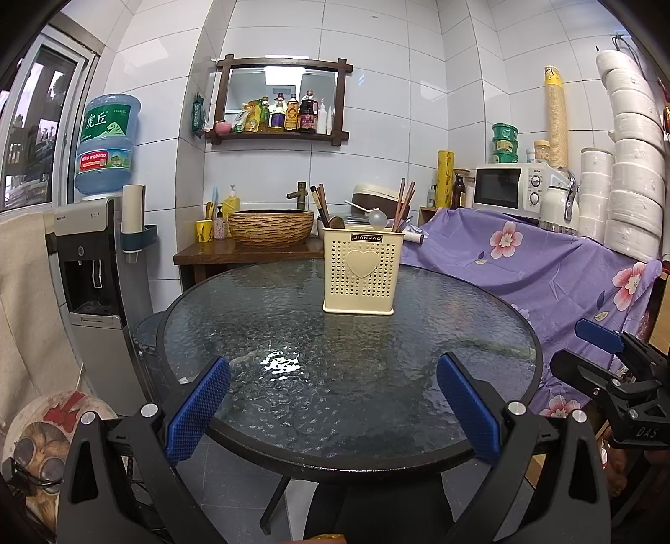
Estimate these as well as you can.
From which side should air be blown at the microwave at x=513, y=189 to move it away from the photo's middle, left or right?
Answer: left
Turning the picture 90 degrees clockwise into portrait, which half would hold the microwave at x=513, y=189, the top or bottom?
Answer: bottom
